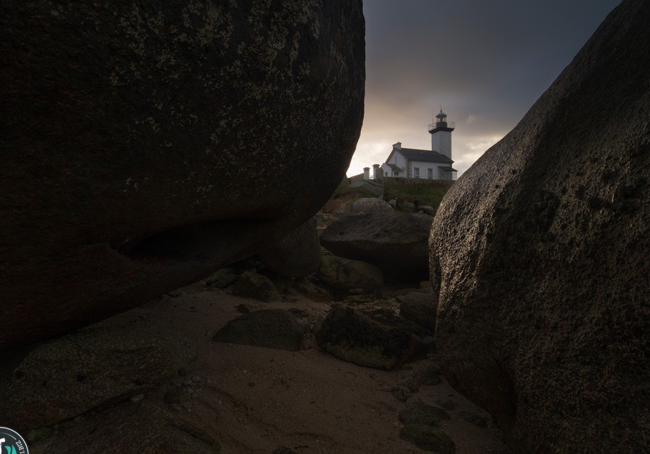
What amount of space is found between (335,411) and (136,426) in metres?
1.08

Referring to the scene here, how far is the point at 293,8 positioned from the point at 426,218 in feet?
14.1

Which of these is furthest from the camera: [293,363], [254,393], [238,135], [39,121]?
[293,363]

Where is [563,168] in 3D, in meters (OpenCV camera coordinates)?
(1.07, -0.26, 1.86)

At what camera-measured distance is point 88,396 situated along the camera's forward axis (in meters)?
2.02

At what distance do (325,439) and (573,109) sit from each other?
2.03 meters

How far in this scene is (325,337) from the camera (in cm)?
328

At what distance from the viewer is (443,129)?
140 ft

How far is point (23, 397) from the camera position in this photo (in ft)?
6.46

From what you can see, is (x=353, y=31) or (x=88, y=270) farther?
(x=353, y=31)

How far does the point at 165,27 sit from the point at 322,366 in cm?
234

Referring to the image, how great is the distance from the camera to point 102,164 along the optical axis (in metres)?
1.70

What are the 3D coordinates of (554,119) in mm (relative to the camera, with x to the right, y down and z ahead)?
(1130, -527, 2054)

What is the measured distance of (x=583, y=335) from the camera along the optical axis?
1.51 meters

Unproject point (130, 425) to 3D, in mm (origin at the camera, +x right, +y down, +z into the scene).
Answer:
(-883, 904, 1867)

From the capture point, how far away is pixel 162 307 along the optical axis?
3.88 metres

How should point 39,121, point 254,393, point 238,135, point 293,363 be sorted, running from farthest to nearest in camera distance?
point 293,363 → point 254,393 → point 238,135 → point 39,121

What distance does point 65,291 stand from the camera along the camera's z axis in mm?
2023

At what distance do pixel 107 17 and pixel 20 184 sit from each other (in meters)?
0.70

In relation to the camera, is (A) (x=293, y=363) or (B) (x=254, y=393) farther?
(A) (x=293, y=363)

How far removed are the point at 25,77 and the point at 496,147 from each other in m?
2.51

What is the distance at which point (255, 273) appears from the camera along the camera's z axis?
5165 mm

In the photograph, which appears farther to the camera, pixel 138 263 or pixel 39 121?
pixel 138 263
